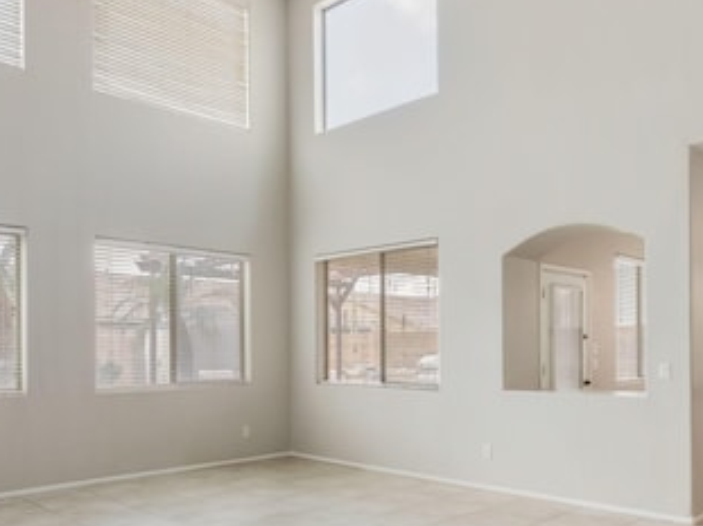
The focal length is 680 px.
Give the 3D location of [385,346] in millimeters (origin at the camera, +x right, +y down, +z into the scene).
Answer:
(365, 912, 7233)

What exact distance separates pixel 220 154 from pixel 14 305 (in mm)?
2718

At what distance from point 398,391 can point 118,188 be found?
11.2 ft

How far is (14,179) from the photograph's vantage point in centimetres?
618

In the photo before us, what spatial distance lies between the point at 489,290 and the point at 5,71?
4.65m

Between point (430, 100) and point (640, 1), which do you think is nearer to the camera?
point (640, 1)

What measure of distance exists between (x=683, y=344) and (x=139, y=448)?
5.05m

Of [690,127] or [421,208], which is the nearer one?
[690,127]

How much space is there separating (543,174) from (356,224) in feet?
7.44

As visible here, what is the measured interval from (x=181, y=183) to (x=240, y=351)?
195 cm

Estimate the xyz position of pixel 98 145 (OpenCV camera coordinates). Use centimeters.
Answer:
(-242, -109, 678)

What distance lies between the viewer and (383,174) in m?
7.20

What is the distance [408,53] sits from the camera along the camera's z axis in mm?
7306

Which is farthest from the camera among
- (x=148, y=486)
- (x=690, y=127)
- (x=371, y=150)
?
(x=371, y=150)

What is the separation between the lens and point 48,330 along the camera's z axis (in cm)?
621

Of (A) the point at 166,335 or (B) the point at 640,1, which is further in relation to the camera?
(A) the point at 166,335

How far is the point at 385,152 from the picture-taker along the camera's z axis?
719 cm

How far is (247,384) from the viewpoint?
769cm

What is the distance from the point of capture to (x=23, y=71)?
6370mm

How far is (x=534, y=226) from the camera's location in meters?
5.87

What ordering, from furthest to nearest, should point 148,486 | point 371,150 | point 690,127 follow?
1. point 371,150
2. point 148,486
3. point 690,127

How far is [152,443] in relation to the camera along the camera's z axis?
680 centimetres

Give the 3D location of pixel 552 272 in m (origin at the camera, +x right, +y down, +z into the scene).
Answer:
(1.99, 0.11, 6.74)
